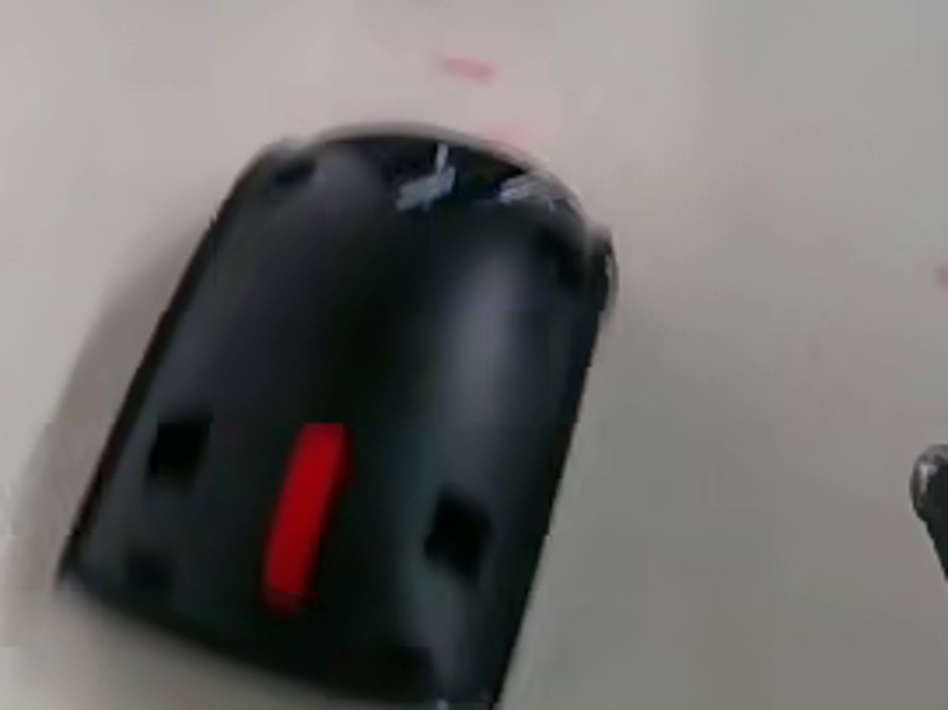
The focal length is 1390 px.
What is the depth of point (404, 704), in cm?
16.3
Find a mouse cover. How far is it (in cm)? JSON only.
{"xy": [320, 491], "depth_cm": 16.8}
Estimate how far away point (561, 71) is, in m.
0.261
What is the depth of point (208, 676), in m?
0.175
